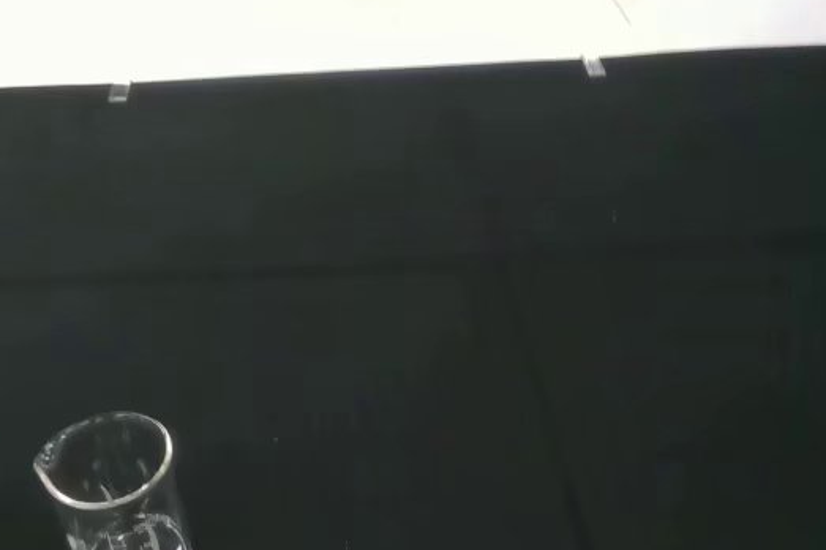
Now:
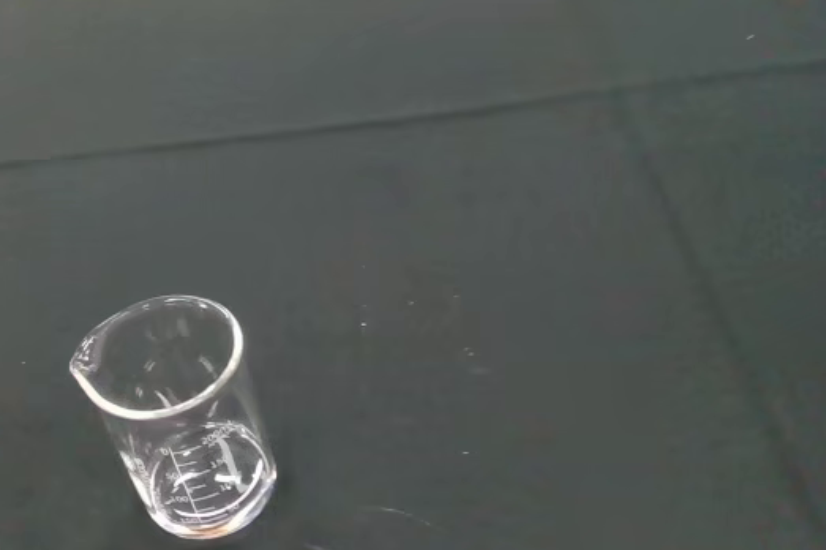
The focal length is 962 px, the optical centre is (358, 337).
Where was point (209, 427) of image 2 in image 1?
[140, 517]
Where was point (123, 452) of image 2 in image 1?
[69, 534]
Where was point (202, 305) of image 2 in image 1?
[143, 421]
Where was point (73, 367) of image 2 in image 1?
[36, 465]
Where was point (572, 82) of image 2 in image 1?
[466, 244]
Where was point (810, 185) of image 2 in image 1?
[643, 346]
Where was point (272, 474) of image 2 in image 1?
out of view
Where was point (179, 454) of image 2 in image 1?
[114, 538]
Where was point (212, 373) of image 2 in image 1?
[146, 474]
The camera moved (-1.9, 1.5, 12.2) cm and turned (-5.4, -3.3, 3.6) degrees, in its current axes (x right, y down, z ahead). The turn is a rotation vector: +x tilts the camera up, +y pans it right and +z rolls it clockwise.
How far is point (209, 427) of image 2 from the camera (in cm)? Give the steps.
In image 1: (140, 517)
Lens distortion: small
Corrected for the turn = (140, 517) rotated by (5.4, 3.3, -3.6) degrees = (209, 434)
Shift in y = 434 - 427 = 7 px, too small to triangulate
Depth by eye: about 39.1 cm
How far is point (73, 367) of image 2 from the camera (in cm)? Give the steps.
In image 1: (36, 465)
Lens distortion: small
Corrected for the turn = (36, 465) rotated by (5.4, 3.3, -3.6) degrees = (105, 390)
Shift in x = 105 - 73 = 32 px
Pixels from centre = 105 - 358 = -253 px
Depth = (focal length * move right - pixels from centre * move ahead) / shift = (962 * (-1.9) - (-253) * 12.2) / 32 = (-1827.8 - (-3086.6)) / 32 = 1258.8 / 32 = 39.3 cm
